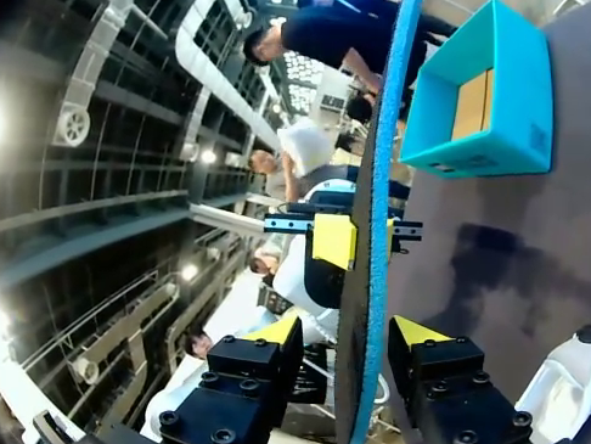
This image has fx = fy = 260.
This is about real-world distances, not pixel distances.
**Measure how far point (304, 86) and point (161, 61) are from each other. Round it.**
About 415 cm.

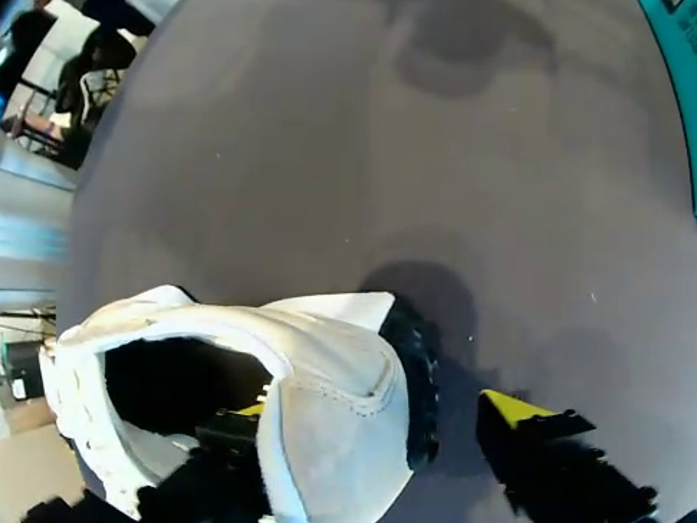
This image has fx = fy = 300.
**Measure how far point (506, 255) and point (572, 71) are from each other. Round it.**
About 16 cm.

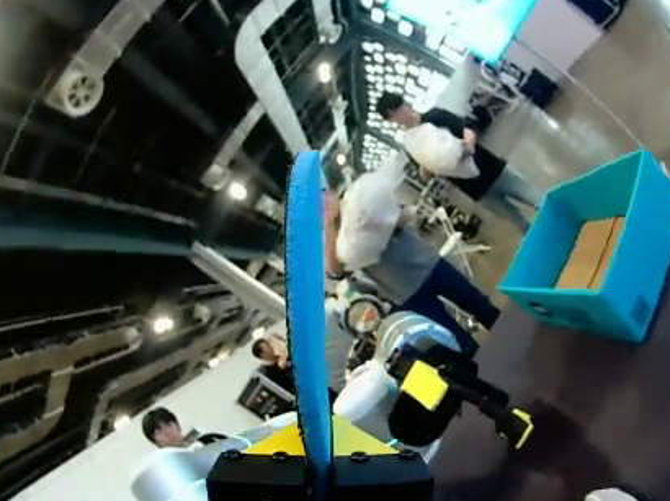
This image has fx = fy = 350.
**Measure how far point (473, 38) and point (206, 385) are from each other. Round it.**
About 521 cm.

